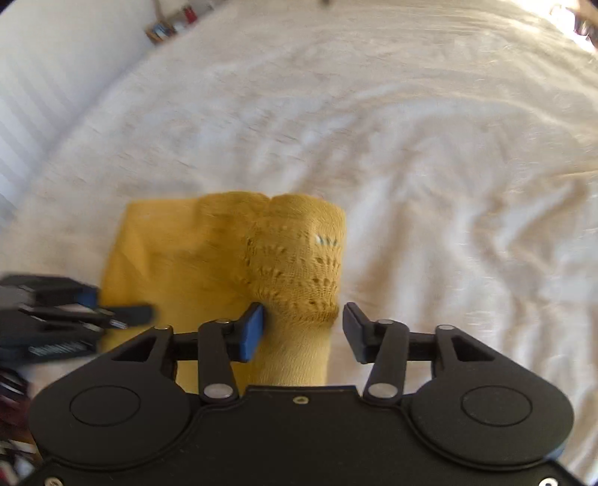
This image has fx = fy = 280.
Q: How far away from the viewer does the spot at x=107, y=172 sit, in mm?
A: Somewhere near 445 mm.
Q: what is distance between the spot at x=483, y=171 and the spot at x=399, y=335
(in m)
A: 0.275 m or so.
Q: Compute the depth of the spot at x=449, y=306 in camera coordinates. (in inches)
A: 7.9 in, roughly.
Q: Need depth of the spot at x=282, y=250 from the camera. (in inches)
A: I'd say 5.3 in.
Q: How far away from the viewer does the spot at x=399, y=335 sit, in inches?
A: The spot at x=399, y=335 sits about 3.4 in away.
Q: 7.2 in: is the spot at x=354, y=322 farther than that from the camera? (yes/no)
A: no
